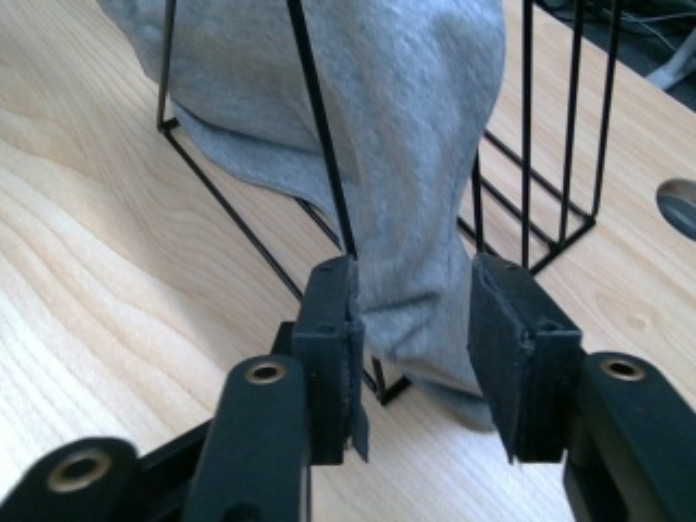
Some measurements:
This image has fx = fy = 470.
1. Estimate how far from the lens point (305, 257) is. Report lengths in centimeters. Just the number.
23.4
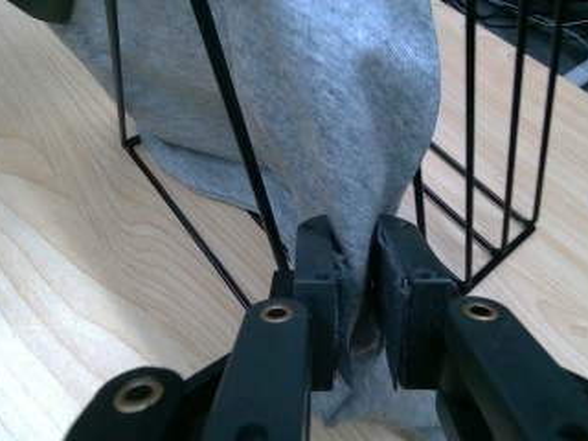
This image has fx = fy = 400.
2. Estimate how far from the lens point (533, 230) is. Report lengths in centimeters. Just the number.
22.8
